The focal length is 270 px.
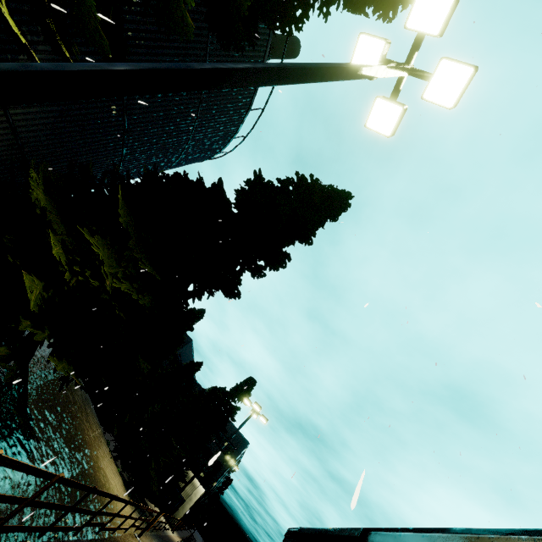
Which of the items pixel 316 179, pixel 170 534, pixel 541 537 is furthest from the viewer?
pixel 170 534

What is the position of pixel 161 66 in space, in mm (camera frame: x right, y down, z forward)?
(-894, -1667, 2209)

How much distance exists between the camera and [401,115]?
19.4 ft

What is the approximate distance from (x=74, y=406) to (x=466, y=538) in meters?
19.3

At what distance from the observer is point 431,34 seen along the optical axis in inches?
195

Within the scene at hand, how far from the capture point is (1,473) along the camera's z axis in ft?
19.4

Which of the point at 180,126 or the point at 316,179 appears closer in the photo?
the point at 180,126

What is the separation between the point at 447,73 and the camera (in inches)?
199

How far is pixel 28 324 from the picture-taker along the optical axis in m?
6.23

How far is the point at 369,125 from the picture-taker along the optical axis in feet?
20.9

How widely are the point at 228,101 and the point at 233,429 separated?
5364 cm

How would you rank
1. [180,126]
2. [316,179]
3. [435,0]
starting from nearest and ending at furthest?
[435,0], [180,126], [316,179]

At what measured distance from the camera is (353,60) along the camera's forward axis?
5992 millimetres

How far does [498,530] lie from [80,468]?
1456 centimetres

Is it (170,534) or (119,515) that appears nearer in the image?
(119,515)

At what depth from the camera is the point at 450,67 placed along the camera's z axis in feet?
16.4

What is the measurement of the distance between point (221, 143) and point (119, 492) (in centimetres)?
2201

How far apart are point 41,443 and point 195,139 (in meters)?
13.0

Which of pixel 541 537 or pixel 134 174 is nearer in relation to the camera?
pixel 541 537

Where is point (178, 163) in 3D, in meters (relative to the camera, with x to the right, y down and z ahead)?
(-5.04, -5.86, 14.72)

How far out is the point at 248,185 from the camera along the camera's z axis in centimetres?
1207

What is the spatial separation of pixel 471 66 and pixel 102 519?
63.3 feet

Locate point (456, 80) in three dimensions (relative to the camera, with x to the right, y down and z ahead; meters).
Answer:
(3.44, -3.53, 5.03)
